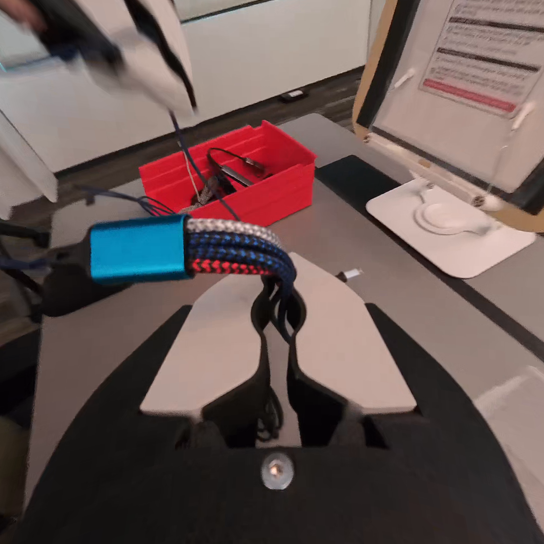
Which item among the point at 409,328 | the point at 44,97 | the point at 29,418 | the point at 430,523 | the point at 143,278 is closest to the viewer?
the point at 430,523

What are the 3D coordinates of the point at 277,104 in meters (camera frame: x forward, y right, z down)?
(2.896, 0.069, -1.726)

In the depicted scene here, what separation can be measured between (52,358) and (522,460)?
594 mm

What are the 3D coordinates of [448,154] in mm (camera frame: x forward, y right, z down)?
(328, 211, -140)

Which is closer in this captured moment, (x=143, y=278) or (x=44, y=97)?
(x=143, y=278)

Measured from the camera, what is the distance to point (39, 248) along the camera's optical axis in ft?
6.182

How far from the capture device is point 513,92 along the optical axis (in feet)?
0.877

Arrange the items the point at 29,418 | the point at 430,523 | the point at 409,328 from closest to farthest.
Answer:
the point at 430,523 < the point at 409,328 < the point at 29,418

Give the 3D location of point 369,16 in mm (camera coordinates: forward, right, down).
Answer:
(2818, 990, -2577)

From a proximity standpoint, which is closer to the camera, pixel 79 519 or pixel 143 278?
pixel 79 519

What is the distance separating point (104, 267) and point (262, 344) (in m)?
0.046

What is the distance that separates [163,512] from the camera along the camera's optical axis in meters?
0.046

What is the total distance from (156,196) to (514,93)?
58.0 cm

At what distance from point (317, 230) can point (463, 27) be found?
0.310 m

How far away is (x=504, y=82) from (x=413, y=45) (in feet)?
0.439

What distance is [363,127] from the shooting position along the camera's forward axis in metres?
0.438

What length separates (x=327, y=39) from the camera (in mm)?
2789

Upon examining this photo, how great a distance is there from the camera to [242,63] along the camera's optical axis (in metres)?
2.624

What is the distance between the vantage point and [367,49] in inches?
118.26

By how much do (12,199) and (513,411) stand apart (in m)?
3.172

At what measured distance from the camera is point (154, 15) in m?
0.179

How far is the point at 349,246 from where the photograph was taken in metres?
0.474

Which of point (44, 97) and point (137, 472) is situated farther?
point (44, 97)
